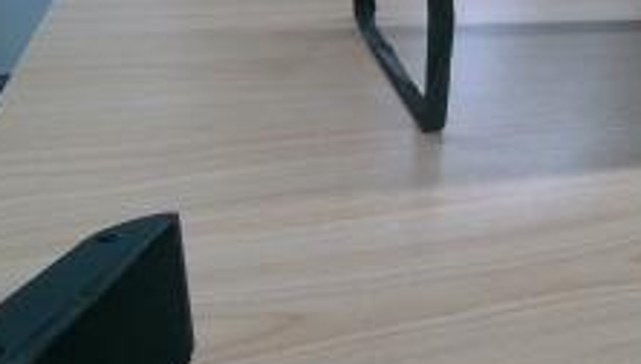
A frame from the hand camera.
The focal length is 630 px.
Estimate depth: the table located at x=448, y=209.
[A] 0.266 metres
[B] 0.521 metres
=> A
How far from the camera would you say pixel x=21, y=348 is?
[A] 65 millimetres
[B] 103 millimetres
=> A
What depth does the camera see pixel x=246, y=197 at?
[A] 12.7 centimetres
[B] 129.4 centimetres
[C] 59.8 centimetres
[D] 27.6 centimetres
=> D
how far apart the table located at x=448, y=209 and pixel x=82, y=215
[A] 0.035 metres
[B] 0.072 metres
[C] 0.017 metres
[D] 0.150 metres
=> D
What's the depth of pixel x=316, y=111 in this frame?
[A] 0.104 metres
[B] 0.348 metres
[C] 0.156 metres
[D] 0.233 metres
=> B
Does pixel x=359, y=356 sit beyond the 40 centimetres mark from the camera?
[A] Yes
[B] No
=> B
